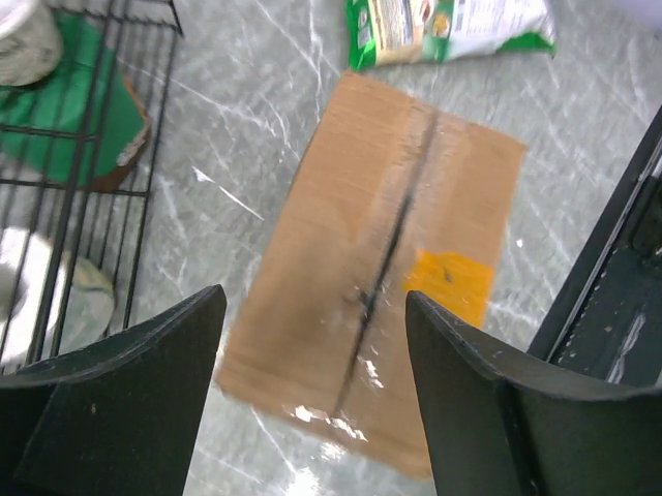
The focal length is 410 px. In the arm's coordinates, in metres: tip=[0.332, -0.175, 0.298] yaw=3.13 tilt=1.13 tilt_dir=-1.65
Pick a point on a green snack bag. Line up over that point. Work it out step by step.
Green snack bag: pixel (391, 31)
Spot straight below the gripper: (295, 320)
Gap right in the image ~ 0.106 m
Gap up in the image ~ 0.342 m
Image right, in the arm's axes = (cos(yaw), sin(yaw)) = (cos(3.13), sin(3.13)) = (-1.000, 0.012)
Image up, in the arm's axes = (-sin(yaw), cos(yaw)) = (-0.012, -1.000)
Move = gap right * image right + gap up * image up = 0.106 * (-1.000, 0.012) + 0.342 * (-0.012, -1.000) = (-0.110, -0.341) m
Goal = tip + move = (0.332, -0.175) + (-0.110, -0.341) = (0.222, -0.516) m
Length of the move = sqrt((-0.110)**2 + (-0.341)**2) = 0.358 m
Lined up already (within 0.02 m)? 0.358 >= 0.02, so no
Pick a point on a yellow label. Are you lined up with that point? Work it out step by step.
Yellow label: pixel (453, 279)
Spot straight below the gripper: (295, 320)
Gap right in the image ~ 0.108 m
Gap up in the image ~ 0.031 m
Image right, in the arm's axes = (cos(yaw), sin(yaw)) = (cos(3.13), sin(3.13)) = (-1.000, 0.012)
Image up, in the arm's axes = (-sin(yaw), cos(yaw)) = (-0.012, -1.000)
Move = gap right * image right + gap up * image up = 0.108 * (-1.000, 0.012) + 0.031 * (-0.012, -1.000) = (-0.108, -0.030) m
Goal = tip + move = (0.332, -0.175) + (-0.108, -0.030) = (0.224, -0.205) m
Length of the move = sqrt((-0.108)**2 + (-0.030)**2) = 0.112 m
Lined up (within 0.02 m)? 0.112 >= 0.02, so no
